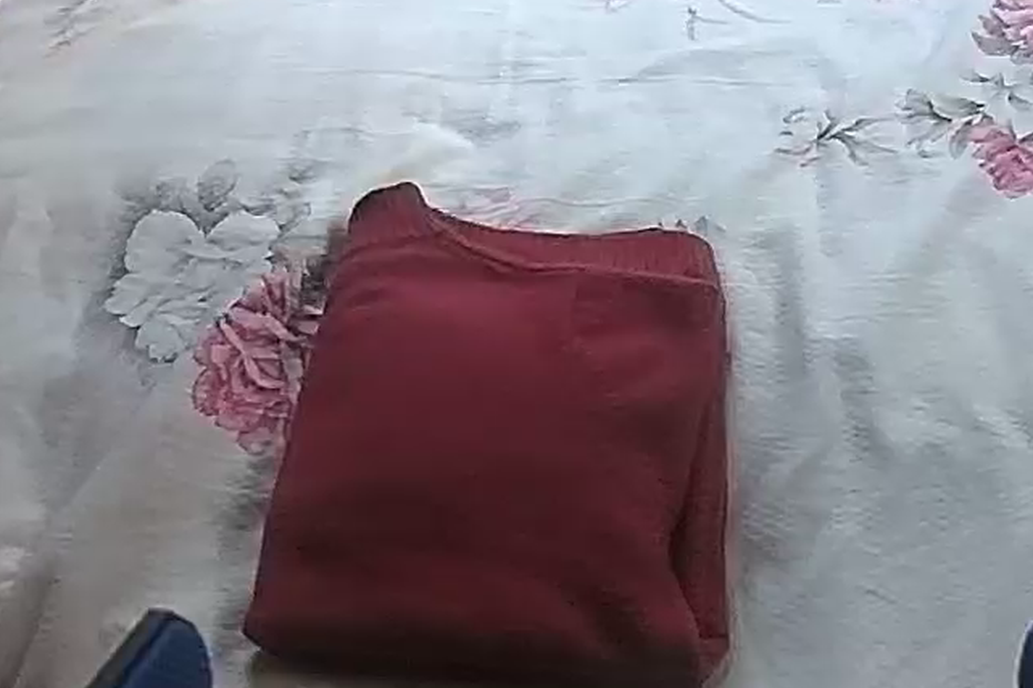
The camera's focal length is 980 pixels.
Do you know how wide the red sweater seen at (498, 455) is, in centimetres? ~23.6 cm.
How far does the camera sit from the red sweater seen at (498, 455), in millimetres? ~493 mm.
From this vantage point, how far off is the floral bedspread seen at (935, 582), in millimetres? ~491 mm.
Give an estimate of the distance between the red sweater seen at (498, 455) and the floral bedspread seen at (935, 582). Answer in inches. ~9.4 in.
